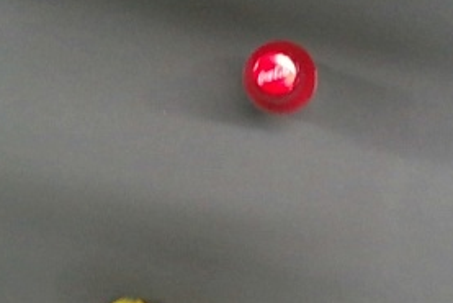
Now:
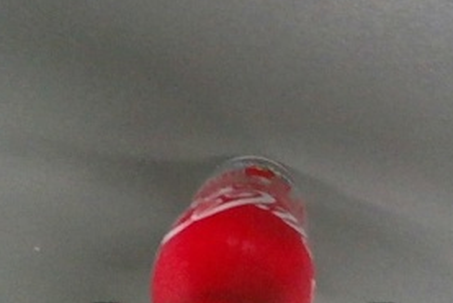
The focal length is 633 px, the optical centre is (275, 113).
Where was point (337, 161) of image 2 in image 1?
[330, 51]
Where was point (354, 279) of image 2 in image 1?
[344, 118]
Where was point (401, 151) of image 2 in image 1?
[365, 43]
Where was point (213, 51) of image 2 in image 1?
out of view
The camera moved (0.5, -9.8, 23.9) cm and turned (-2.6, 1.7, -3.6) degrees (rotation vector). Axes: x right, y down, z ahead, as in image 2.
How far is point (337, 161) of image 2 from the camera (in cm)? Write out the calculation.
Same point in image 1: (330, 51)
Lens distortion: small
Corrected for the turn = (330, 51) rotated by (2.6, -1.7, 3.6) degrees = (316, 25)
Disparity in y = 25 - 161 = -136 px
Pixels from centre = 25 - 113 = -88 px
Depth = (focal length · move down - pixels from centre · move ahead) / disparity = (633 · (-9.8) - (-88) · 23.9) / (-136) = (-6203.4 - (-2103.2)) / (-136) = -4100.2 / (-136) = 30.1 cm
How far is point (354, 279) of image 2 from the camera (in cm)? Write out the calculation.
Same point in image 1: (344, 118)
Lens distortion: small
Corrected for the turn = (344, 118) rotated by (2.6, -1.7, 3.6) degrees = (326, 93)
Disparity in y = 93 - 279 = -186 px
Pixels from centre = 93 - 113 = -20 px
Depth = (focal length · move down - pixels from centre · move ahead) / disparity = (633 · (-9.8) - (-20) · 23.9) / (-186) = (-6203.4 - (-478)) / (-186) = -5725.4 / (-186) = 30.8 cm
